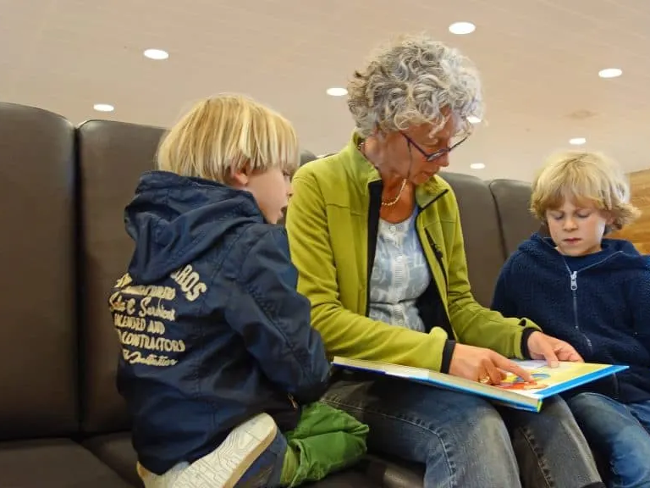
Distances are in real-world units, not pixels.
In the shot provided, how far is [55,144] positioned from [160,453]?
2.38 feet

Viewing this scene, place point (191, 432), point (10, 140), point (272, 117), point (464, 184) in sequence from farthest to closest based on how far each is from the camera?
point (464, 184) → point (10, 140) → point (272, 117) → point (191, 432)

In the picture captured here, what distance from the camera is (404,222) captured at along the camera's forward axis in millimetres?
1386

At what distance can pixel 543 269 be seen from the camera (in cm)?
153

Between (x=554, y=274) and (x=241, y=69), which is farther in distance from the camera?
(x=241, y=69)

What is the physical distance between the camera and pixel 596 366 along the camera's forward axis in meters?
1.15

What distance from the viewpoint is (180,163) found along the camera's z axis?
3.44 feet

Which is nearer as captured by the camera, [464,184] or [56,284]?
[56,284]

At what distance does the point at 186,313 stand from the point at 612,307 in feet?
3.22

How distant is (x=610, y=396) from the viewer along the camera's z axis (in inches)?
52.3

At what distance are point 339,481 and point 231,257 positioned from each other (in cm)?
39

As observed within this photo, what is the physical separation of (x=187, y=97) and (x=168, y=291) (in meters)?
4.41

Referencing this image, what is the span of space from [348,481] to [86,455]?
0.49 m

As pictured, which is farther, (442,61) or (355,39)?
(355,39)

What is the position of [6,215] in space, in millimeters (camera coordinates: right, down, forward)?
(-611, -54, 1258)

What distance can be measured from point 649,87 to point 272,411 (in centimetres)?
470

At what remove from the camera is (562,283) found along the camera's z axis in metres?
1.49

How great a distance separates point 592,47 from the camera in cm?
401

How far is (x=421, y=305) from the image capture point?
54.6 inches

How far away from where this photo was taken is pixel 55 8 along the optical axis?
11.7 feet

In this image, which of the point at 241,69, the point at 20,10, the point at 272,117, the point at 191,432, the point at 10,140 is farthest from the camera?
the point at 241,69

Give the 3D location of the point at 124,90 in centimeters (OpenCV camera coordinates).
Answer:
(-151, -116, 492)

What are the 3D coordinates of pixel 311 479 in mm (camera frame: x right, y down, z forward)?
(-20, 361, 986)
